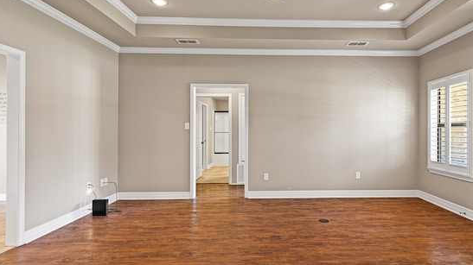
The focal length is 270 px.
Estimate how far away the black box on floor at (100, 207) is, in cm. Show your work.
Endpoints: (100, 198), (100, 216)
Physical size ≈ 25.4 cm
Apparent size = 216 - 198 = 18 px
Depth = focal length * physical size / apparent size = 270 * 25.4 / 18 = 381.0 cm
